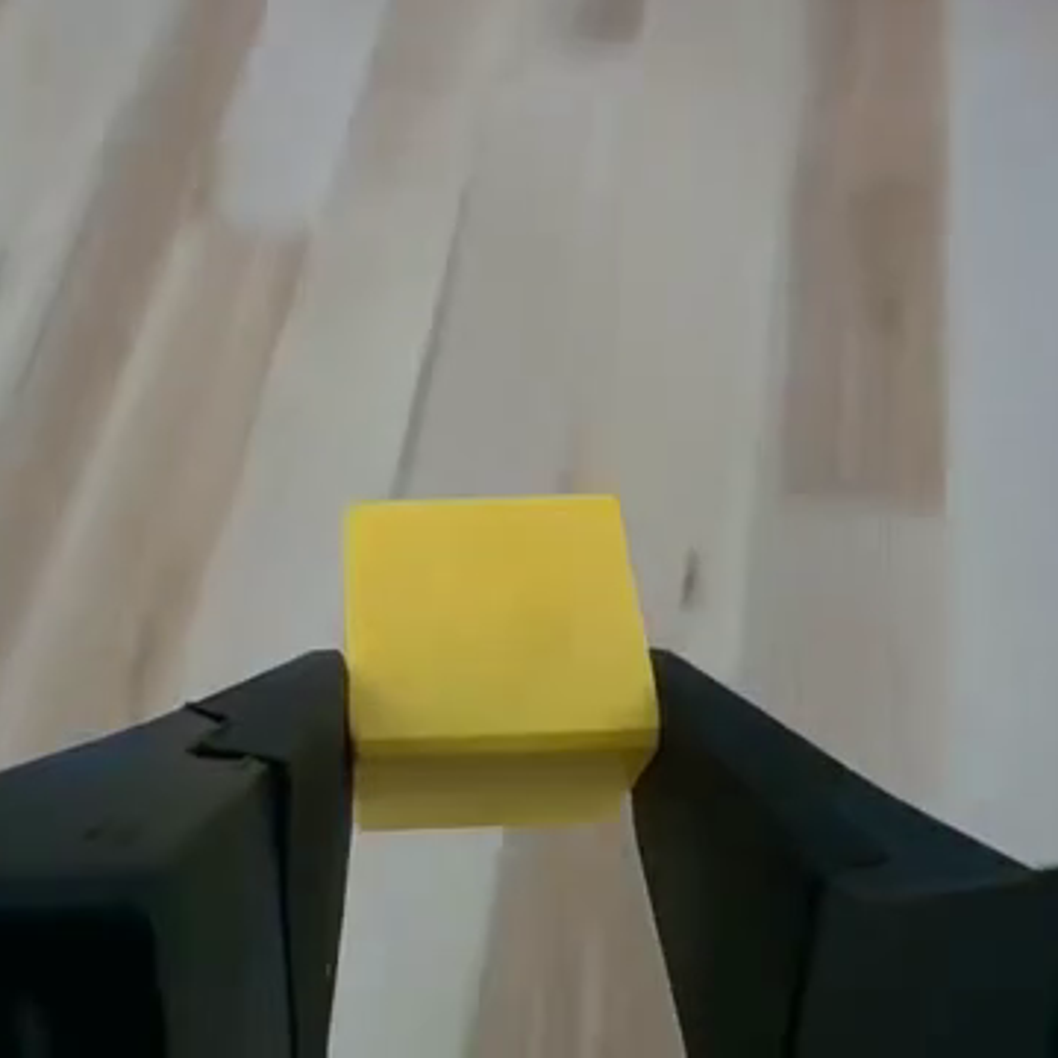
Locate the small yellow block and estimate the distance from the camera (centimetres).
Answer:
<501, 601>, 9.9 cm
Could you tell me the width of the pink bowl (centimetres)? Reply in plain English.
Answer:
No pink bowl in view, so I can't say.
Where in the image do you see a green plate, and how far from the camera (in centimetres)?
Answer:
I don't see a green plate.
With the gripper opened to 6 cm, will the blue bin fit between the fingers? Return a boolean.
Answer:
I don't see any blue bin in this image.
